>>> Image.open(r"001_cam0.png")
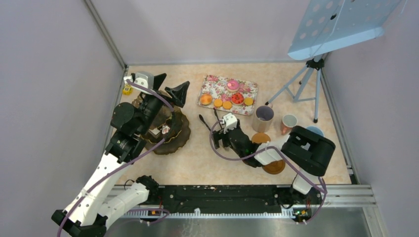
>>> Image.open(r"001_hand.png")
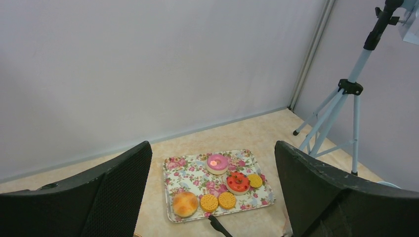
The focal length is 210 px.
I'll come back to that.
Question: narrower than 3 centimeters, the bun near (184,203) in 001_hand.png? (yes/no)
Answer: No

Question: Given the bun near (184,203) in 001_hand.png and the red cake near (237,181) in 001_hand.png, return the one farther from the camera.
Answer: The red cake

